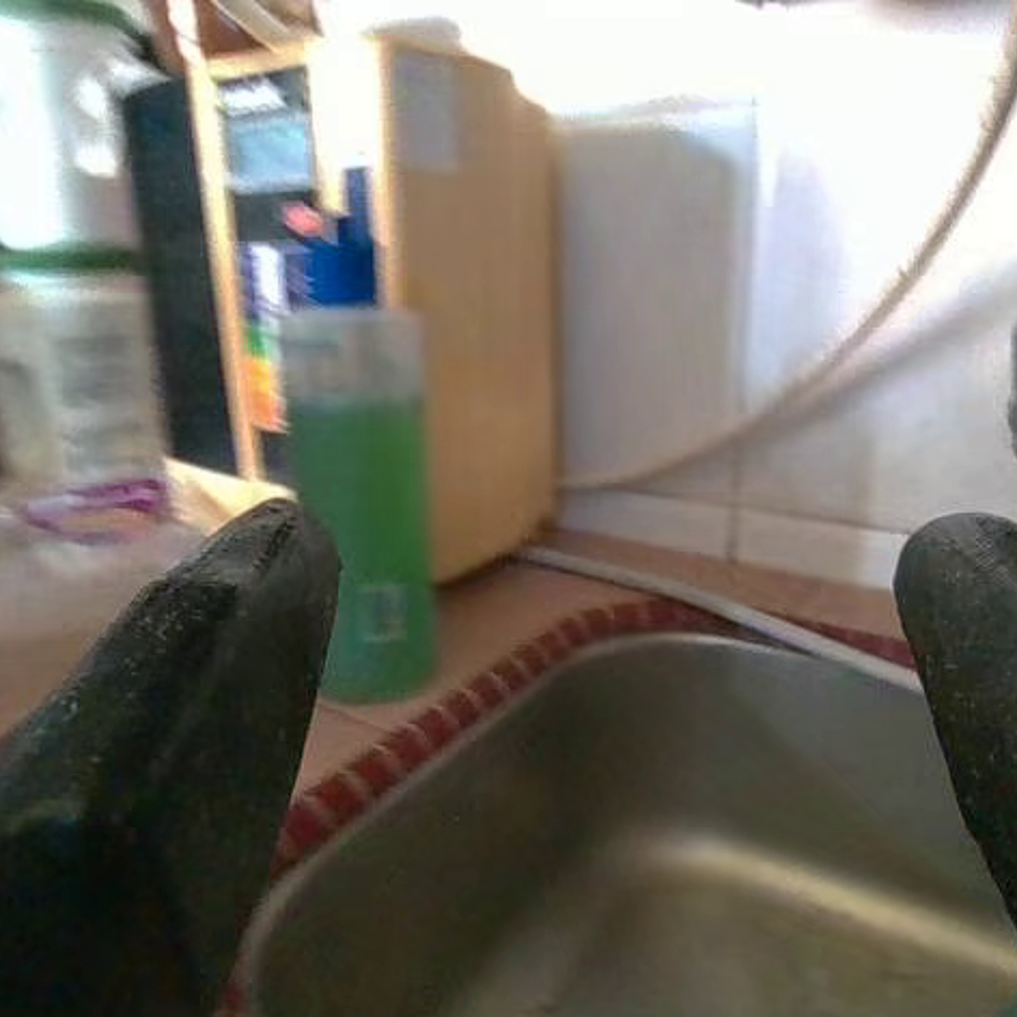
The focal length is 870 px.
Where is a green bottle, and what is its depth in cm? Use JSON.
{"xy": [352, 360], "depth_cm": 34.4}
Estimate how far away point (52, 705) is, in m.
0.063
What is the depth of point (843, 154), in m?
0.451
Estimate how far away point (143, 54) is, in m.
0.547
